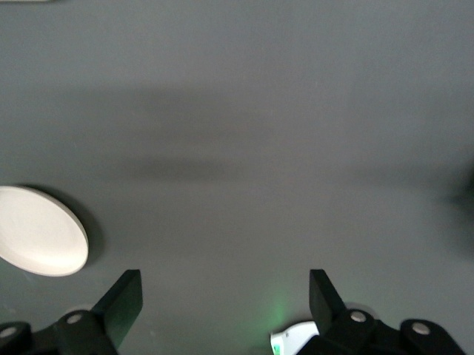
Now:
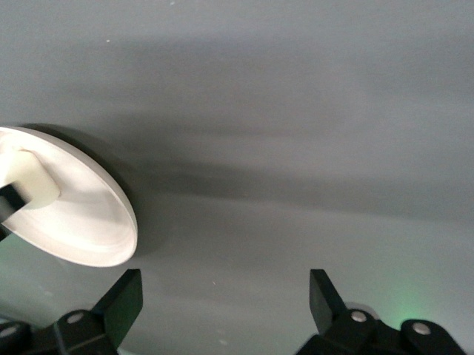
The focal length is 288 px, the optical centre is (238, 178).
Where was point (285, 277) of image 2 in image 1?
[182, 269]
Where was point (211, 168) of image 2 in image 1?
[128, 204]
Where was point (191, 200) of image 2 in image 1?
[119, 223]
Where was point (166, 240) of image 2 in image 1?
[105, 251]
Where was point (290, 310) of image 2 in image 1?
[191, 295]
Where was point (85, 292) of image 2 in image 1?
[45, 302]
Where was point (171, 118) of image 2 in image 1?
[104, 179]
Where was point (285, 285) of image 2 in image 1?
[183, 275]
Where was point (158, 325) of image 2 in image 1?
hidden
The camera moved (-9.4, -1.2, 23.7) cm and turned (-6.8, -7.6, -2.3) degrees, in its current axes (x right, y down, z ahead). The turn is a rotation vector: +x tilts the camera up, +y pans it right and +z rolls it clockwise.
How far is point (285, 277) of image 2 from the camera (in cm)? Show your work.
In image 1: (182, 269)
Lens distortion: small
With the camera's turn undone = (182, 269) rotated by (6.8, 7.6, 2.3) degrees = (219, 230)
Disparity in x = 219 - 285 = -66 px
Pixels from centre = 219 - 238 = -19 px
Depth = (focal length · move right - pixels from centre · move ahead) / disparity = (288 · (-9.4) - (-19) · 23.7) / (-66) = (-2707.2 - (-450.3)) / (-66) = -2256.9 / (-66) = 34.2 cm
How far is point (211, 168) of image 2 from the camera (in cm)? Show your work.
In image 1: (128, 204)
Lens distortion: small
With the camera's turn undone = (128, 204) rotated by (6.8, 7.6, 2.3) degrees = (170, 166)
Disparity in x = 170 - 211 = -41 px
Pixels from centre = 170 - 238 = -68 px
Depth = (focal length · move right - pixels from centre · move ahead) / disparity = (288 · (-9.4) - (-68) · 23.7) / (-41) = (-2707.2 - (-1611.6)) / (-41) = -1095.6 / (-41) = 26.7 cm
